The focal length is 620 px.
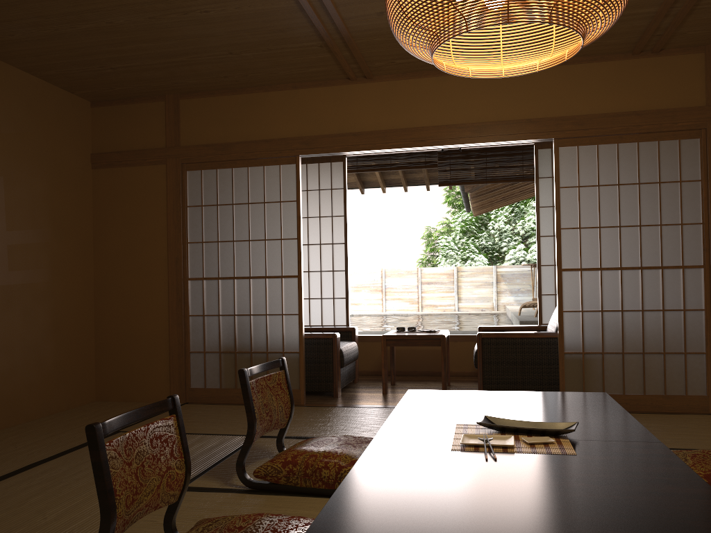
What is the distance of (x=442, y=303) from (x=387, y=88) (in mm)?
7995

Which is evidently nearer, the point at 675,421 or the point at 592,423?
the point at 592,423

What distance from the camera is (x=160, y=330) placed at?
5.01 meters

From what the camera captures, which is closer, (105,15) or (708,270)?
(105,15)

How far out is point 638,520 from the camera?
143 cm

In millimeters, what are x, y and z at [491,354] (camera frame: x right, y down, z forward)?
(1064, 589, 4801)

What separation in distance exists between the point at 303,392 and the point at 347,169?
2699 millimetres

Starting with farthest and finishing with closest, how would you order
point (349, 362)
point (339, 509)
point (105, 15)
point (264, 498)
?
point (349, 362)
point (105, 15)
point (264, 498)
point (339, 509)

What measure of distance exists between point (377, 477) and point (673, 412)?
3.25 meters

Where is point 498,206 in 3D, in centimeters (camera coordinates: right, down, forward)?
(251, -127, 1079)

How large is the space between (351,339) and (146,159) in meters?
2.40

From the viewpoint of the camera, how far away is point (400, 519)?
146 cm

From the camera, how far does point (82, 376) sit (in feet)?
16.3

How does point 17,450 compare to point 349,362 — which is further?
point 349,362

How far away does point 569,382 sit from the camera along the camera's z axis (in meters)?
6.93

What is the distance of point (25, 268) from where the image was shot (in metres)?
4.37

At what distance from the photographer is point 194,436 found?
3.83 m

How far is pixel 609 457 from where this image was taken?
76.6 inches

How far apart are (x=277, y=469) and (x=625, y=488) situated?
5.06 feet

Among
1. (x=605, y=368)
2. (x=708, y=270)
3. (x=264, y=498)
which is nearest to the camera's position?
(x=264, y=498)

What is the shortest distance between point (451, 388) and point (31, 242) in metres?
3.53

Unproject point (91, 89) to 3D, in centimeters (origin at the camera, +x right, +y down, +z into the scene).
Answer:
(-207, -149, 484)

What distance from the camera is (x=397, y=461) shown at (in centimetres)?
195
